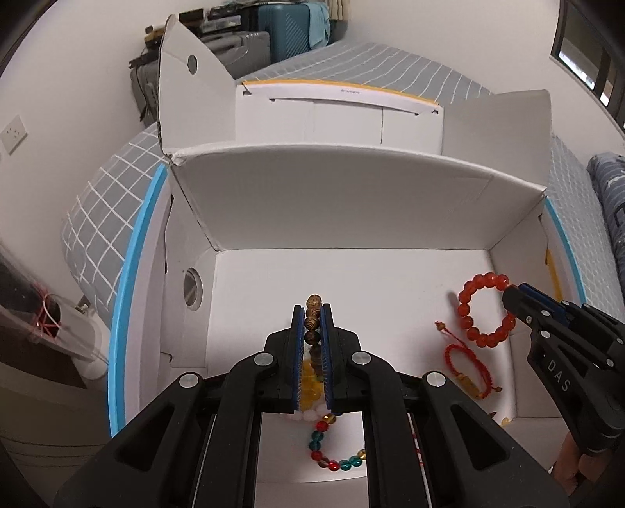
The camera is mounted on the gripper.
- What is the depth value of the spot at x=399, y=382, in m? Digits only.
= 0.061
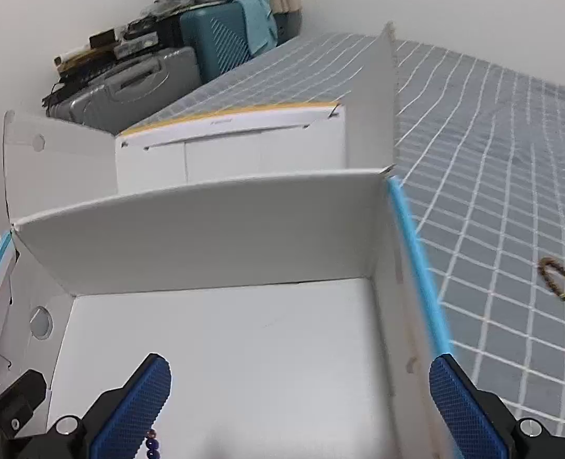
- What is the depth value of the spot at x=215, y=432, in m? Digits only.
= 0.203
